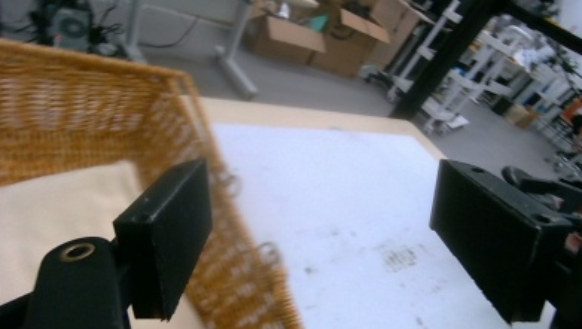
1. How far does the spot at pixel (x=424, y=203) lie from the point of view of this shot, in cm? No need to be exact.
~57 centimetres.
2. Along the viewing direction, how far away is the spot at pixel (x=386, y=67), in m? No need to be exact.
~3.32 metres.
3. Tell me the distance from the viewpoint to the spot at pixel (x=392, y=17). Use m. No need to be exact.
~2.95 metres.
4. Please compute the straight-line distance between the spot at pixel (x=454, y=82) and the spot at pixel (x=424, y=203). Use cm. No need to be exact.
~247 centimetres.
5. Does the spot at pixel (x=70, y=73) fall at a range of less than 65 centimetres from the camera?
Yes.
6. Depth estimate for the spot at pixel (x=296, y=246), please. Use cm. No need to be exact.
~37 centimetres.
